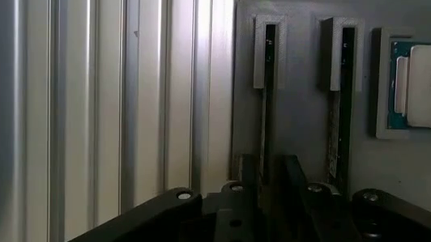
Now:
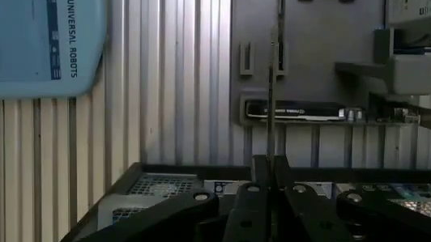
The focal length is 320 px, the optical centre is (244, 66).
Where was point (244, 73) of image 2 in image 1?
out of view
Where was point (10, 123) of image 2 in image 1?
out of view
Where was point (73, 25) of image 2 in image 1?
out of view
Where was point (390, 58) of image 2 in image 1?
out of view
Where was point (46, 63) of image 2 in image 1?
out of view
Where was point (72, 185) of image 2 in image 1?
out of view
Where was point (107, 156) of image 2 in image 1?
out of view
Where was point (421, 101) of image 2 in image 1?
out of view
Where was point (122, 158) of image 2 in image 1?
out of view
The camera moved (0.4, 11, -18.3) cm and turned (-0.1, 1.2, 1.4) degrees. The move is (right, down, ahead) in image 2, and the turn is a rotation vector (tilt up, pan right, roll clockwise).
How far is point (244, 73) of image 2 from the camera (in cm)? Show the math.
In image 1: out of view, so can't triangulate
Depth ≈ 33.9 cm
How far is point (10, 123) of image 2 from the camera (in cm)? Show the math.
In image 1: out of view, so can't triangulate
Depth ≈ 35.7 cm
